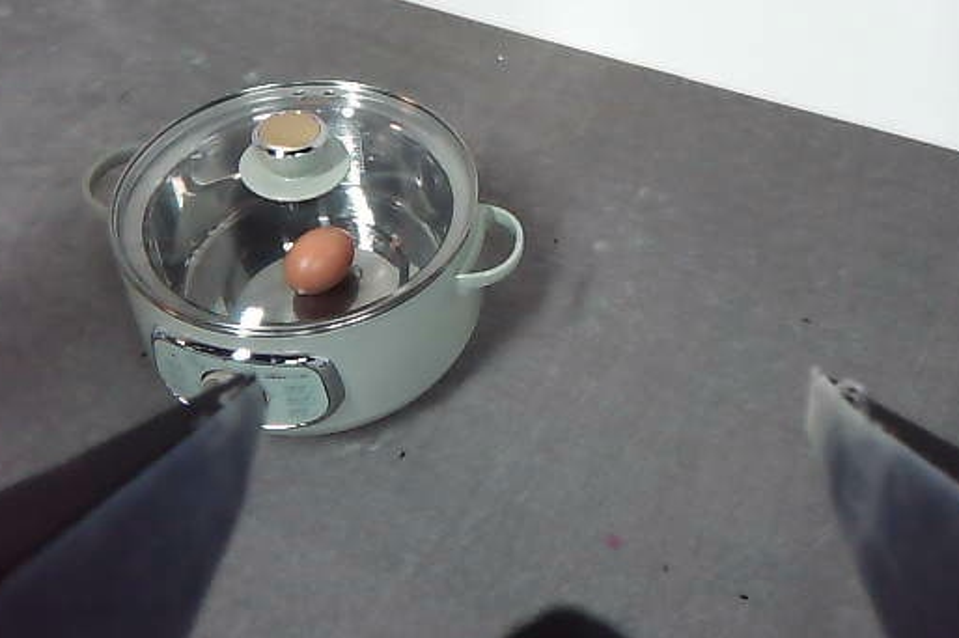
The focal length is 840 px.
Would a small pan to the right move the brown egg at (318, 263) closer to the edge of the picture? Return JSON.
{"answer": "yes"}
A horizontal line sweeps up the photo from the bottom edge. Which of the brown egg at (318, 263) or the lid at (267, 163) does it touch first? Return JSON.
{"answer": "the brown egg"}
Which side edge of the frame is the lid closest to: left or right? Return JSON.
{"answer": "left"}
